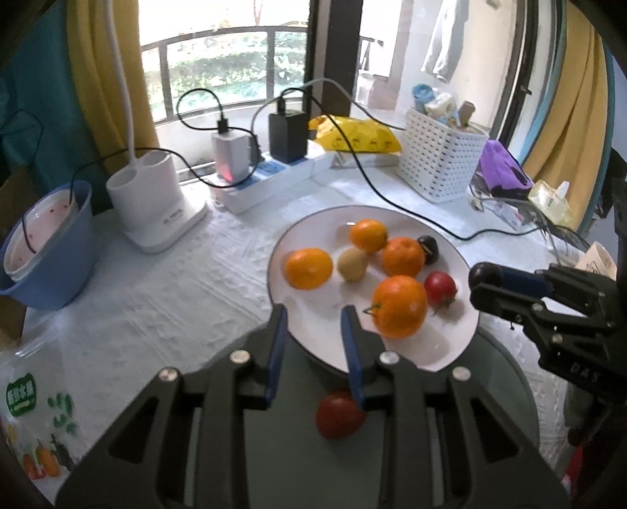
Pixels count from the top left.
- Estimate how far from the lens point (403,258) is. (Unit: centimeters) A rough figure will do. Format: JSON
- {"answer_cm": 19}
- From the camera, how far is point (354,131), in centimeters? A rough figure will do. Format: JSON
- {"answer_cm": 32}
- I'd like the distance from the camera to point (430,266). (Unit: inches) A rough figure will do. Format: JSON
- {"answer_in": 8}
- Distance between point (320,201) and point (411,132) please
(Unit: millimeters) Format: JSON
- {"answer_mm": 172}
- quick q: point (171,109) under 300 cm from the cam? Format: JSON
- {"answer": true}
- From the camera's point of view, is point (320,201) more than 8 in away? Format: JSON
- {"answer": true}
